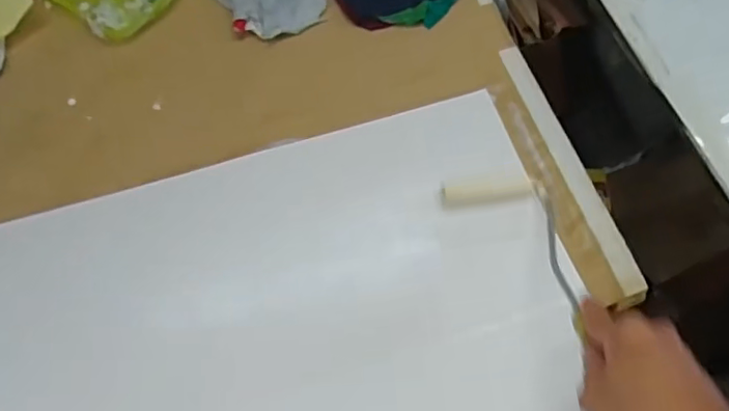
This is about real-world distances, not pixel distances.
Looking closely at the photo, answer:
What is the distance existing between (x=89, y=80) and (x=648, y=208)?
926 mm

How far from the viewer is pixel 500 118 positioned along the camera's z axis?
0.643 m

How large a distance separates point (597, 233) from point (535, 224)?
2.72 inches

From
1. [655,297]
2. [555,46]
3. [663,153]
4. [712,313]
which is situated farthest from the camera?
[712,313]

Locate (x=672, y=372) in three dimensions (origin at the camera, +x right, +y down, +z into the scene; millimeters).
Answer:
(193, 104, 357)

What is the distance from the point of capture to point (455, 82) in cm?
67.4

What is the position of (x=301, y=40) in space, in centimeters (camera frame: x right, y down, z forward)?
(-7.2, -18.9, 67.2)

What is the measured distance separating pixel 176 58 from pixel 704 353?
1141mm

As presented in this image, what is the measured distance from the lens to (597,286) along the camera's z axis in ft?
1.875

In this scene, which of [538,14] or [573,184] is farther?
[538,14]

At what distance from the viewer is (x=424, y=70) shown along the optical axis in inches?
26.74

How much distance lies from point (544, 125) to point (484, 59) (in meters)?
0.107

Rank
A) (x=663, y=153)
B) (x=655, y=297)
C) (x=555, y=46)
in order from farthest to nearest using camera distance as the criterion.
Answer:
(x=663, y=153) > (x=655, y=297) > (x=555, y=46)

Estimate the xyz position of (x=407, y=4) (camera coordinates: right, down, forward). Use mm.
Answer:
(51, -238, 690)

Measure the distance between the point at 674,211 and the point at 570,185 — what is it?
0.516 m

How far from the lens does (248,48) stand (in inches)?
25.96

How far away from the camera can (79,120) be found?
61.6cm

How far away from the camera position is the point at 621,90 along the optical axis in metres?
0.941

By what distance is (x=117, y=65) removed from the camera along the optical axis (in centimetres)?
64.0

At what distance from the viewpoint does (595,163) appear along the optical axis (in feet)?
3.295

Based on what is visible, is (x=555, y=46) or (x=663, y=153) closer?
(x=555, y=46)

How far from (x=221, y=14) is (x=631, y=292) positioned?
0.535 meters

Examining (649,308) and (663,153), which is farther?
(663,153)
